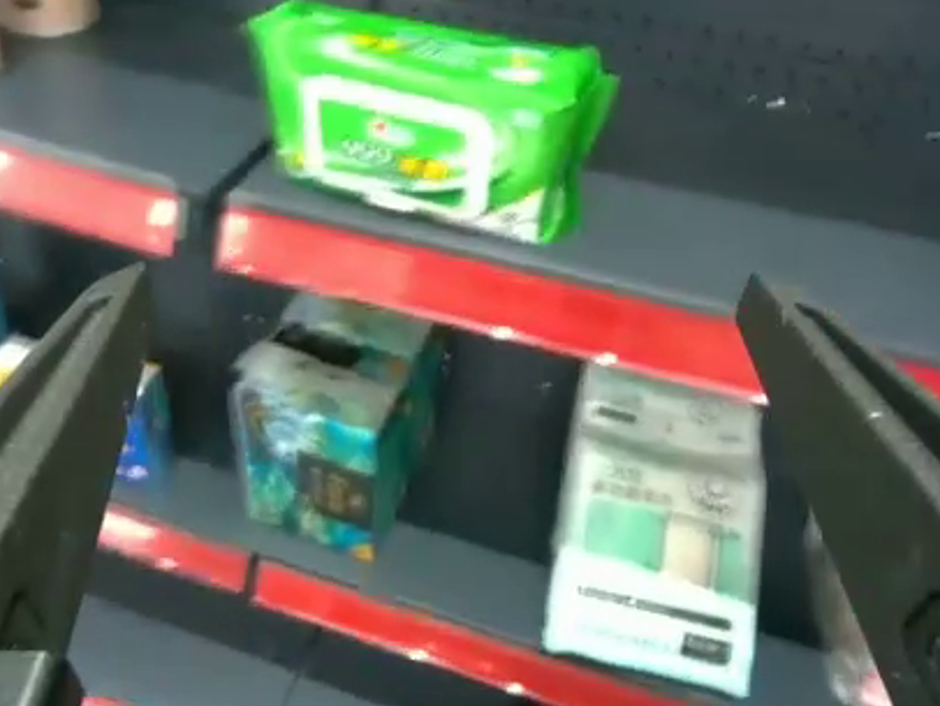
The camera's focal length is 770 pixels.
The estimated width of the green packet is 10.6 cm.
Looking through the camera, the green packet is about 40.5 cm away.
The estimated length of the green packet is 18.5 cm.
